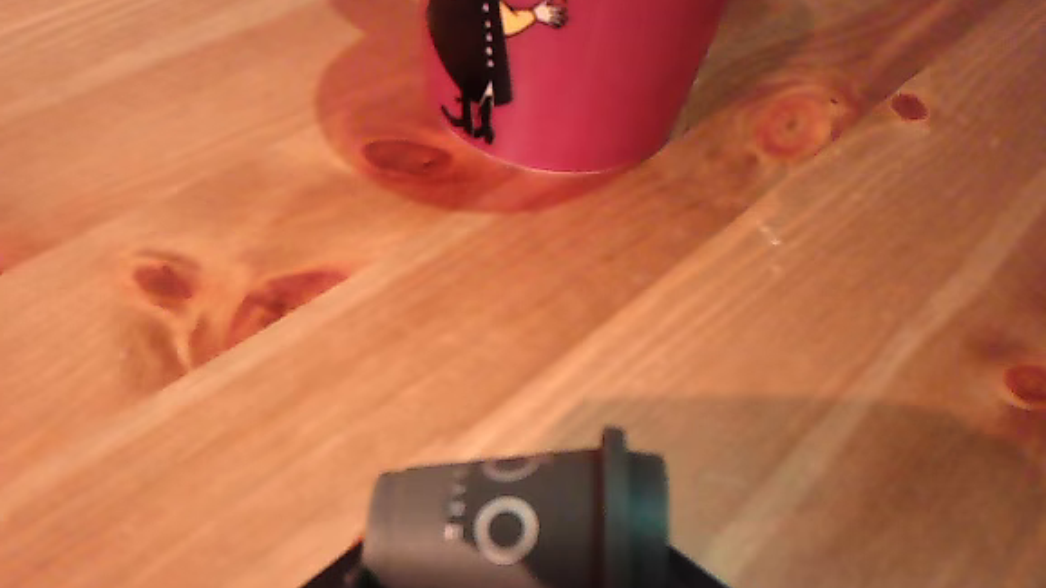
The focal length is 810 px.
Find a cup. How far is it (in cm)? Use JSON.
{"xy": [542, 547], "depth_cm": 10.3}
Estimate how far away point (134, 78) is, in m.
0.215
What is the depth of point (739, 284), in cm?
19.0
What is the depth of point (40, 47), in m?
0.220
